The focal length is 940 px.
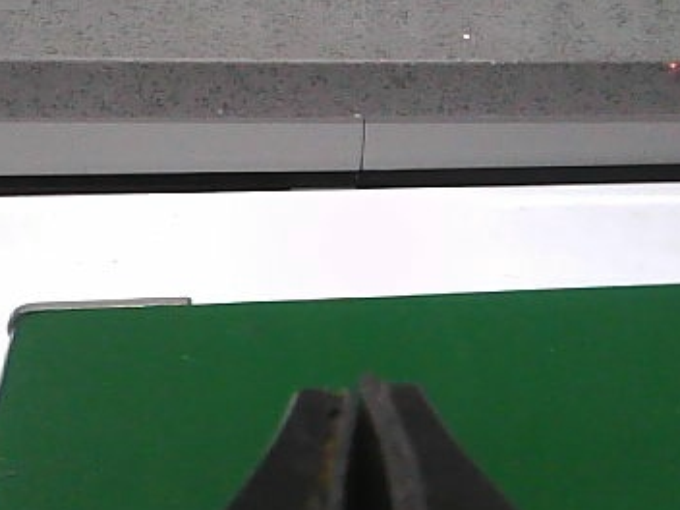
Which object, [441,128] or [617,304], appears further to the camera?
[441,128]

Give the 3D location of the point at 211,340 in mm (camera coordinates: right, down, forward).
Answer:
(-56, 37, 415)

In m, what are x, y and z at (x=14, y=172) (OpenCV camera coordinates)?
(-0.205, -0.052, 0.601)

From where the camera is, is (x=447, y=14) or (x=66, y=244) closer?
(x=66, y=244)

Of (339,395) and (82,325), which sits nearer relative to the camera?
(339,395)

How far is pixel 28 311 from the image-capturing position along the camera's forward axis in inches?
16.64

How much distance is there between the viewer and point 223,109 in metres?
0.575

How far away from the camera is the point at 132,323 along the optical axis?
42.0cm

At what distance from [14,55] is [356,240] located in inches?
8.88

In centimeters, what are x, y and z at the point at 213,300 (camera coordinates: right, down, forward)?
(-7.1, 2.5, 53.4)

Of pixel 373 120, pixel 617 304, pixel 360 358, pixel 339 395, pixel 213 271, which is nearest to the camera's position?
pixel 339 395

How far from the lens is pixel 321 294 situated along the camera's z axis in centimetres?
54.2

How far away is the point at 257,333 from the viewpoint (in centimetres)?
41.9

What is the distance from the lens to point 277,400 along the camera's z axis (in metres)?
0.391

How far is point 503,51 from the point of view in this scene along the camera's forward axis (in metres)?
0.573

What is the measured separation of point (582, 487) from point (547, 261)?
0.227 meters

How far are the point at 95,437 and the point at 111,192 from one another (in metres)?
0.268

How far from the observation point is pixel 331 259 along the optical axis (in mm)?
566

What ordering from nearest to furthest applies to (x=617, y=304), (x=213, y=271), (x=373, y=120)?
(x=617, y=304) → (x=213, y=271) → (x=373, y=120)

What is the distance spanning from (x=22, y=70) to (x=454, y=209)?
0.901 feet

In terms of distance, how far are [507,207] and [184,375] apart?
0.286 meters

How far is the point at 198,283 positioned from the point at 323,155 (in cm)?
12.6

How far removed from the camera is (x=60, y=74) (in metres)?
0.549
